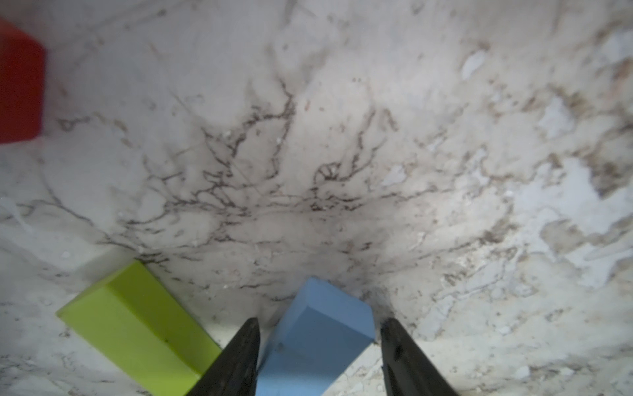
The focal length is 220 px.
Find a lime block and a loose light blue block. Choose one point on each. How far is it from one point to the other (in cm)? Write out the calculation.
Lime block: pixel (136, 326), depth ≈ 8.5 cm
Loose light blue block: pixel (318, 329), depth ≈ 7.7 cm
Gap in the image plane ≈ 7.0 cm
Depth gap = 8.5 − 7.7 = 0.8 cm
Straight-line distance = √(gap in the image plane² + depth gap²) = √(7.0² + 0.8²) = 7.0 cm
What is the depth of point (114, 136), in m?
0.075
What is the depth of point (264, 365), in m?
0.086
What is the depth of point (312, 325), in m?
0.077
